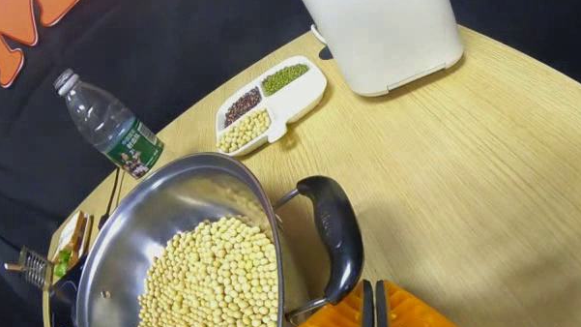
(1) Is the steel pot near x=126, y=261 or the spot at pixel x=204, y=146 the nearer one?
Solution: steel pot near x=126, y=261
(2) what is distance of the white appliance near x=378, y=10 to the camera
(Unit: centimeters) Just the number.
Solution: 19.9
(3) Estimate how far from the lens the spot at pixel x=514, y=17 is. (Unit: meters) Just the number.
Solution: 0.467
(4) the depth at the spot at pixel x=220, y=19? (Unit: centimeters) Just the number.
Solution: 53.3
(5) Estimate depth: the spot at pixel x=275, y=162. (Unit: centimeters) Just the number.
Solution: 30.0
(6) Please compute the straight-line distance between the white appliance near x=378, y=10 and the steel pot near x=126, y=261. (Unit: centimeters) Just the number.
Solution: 36.3
